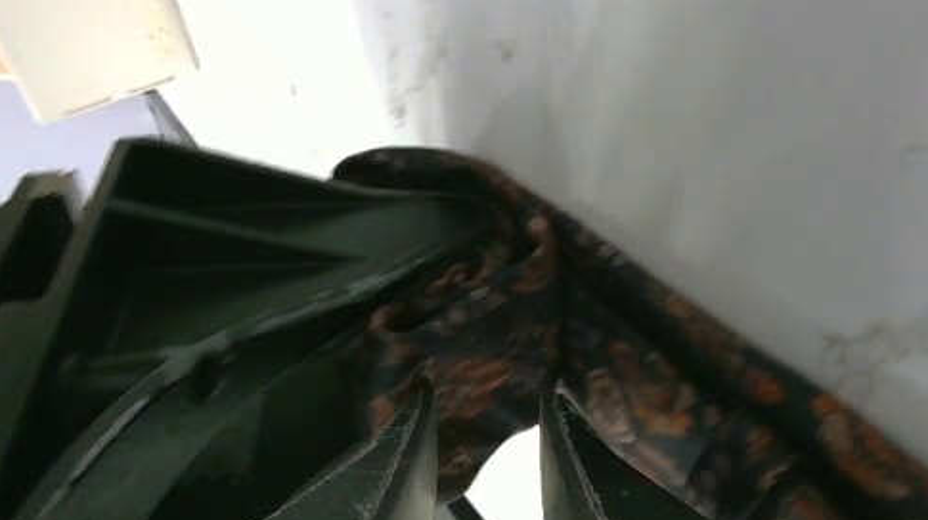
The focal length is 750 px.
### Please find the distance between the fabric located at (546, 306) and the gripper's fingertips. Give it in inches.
1.0

